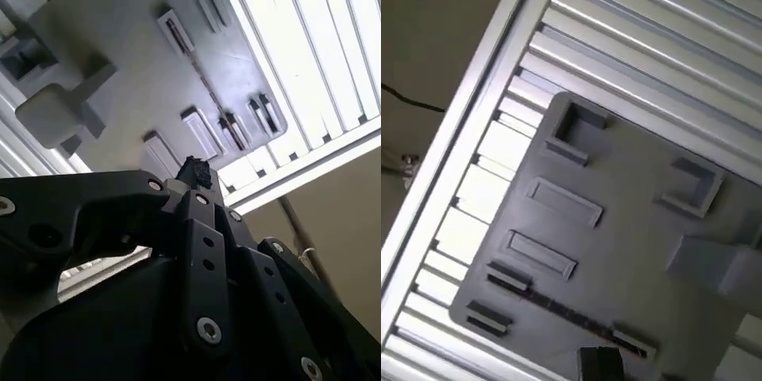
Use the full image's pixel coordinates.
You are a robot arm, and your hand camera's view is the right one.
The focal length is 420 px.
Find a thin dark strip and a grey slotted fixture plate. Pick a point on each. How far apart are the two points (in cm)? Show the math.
Thin dark strip: pixel (561, 311), depth ~ 32.7 cm
Grey slotted fixture plate: pixel (632, 247), depth ~ 33.3 cm
Difference across the image ~ 7.5 cm
Depth difference = 33.3 - 32.7 = 0.6 cm
Straight-line distance = sqrt(difference across the image**2 + depth difference**2) = sqrt(7.5**2 + 0.6**2) = 7.5 cm
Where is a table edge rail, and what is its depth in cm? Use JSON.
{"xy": [437, 199], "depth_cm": 34.3}
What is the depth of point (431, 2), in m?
1.11
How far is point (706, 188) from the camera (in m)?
0.30
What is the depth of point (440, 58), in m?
1.12
